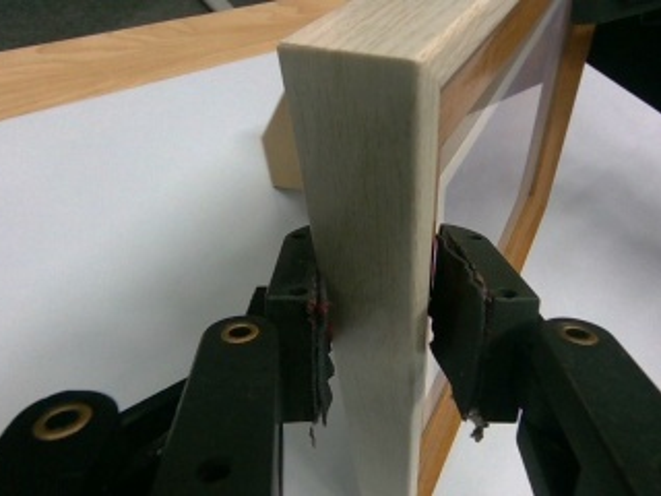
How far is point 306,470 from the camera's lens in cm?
20.0

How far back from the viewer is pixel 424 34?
0.213 ft

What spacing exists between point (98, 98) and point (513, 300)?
0.319 metres

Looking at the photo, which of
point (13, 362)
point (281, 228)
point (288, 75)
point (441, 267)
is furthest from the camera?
point (281, 228)

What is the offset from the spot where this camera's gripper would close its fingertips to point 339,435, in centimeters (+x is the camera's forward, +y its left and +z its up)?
(9.8, 0.8, -8.1)

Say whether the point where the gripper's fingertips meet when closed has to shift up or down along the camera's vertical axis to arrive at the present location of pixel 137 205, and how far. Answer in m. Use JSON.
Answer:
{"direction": "up", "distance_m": 0.032}

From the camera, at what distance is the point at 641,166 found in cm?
40.2

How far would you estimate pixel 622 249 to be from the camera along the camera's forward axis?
0.330 m

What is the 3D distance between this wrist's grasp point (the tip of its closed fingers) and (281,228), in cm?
16.8

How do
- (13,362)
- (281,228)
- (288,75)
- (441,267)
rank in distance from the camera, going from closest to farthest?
(288,75)
(441,267)
(13,362)
(281,228)

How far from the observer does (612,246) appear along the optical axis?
0.329 meters

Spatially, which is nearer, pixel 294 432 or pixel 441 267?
pixel 441 267

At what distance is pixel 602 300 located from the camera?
0.969 feet

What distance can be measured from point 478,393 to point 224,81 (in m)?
0.325

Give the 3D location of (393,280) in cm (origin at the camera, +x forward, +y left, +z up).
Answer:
(8.3, -1.2, -0.6)

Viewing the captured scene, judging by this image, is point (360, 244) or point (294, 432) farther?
point (294, 432)

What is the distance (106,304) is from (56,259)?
0.124 feet

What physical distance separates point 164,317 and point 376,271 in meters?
0.173

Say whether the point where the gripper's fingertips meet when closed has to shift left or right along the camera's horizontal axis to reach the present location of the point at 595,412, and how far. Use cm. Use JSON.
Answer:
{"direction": "right", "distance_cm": 2.0}

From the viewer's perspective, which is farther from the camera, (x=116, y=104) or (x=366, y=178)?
(x=116, y=104)

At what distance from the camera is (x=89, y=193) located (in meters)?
0.260

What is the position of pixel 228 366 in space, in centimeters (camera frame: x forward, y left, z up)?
(6.4, 1.5, -1.7)

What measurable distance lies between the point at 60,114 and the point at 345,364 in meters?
0.281

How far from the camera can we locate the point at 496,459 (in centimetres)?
21.8

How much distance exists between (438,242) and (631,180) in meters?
0.381

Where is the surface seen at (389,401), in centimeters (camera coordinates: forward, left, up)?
(10.1, -1.3, -3.5)

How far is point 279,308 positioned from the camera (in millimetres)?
77
